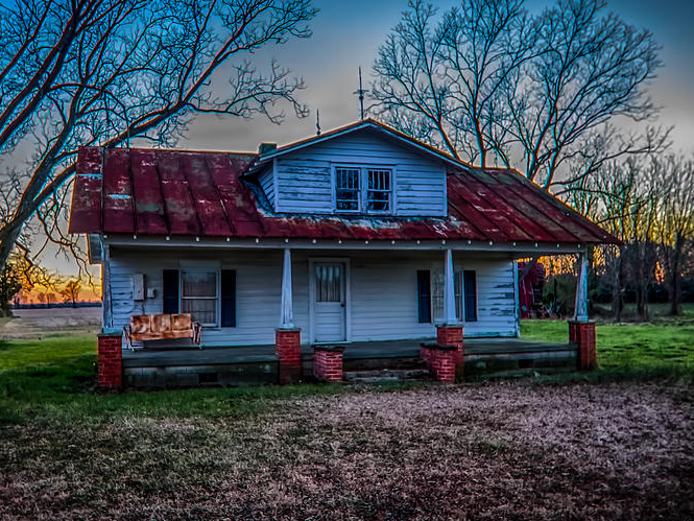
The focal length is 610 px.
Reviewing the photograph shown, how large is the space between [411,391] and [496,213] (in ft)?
19.2

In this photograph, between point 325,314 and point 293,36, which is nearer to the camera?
point 325,314

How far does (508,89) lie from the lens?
30.2 metres

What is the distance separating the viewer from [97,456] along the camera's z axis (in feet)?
22.4

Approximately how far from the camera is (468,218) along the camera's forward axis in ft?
48.4

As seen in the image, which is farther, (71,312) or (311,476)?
(71,312)

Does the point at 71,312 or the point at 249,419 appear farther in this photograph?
the point at 71,312

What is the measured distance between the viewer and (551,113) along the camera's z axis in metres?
29.7

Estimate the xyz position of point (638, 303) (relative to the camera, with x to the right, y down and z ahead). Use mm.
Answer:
(14823, 2166, 32046)

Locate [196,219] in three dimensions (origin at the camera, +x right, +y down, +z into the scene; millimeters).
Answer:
(-3021, -818, 12111)

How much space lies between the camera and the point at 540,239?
552 inches

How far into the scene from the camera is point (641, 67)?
2828cm

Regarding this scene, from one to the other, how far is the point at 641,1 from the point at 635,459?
555 inches

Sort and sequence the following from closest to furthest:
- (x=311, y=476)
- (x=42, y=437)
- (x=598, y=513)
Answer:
(x=598, y=513)
(x=311, y=476)
(x=42, y=437)

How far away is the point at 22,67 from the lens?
21.3 meters

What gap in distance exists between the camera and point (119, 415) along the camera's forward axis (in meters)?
9.07

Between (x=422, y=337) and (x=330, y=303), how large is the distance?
8.78 ft

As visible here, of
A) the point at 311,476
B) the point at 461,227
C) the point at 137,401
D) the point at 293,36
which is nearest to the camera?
the point at 311,476

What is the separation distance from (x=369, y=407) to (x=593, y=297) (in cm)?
3242

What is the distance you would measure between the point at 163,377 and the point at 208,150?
22.7 ft

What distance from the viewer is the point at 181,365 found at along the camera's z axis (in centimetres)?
1148

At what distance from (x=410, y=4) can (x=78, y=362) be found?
75.9ft

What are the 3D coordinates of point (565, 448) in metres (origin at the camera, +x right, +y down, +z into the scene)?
(2.54, 2.19, 7.33)
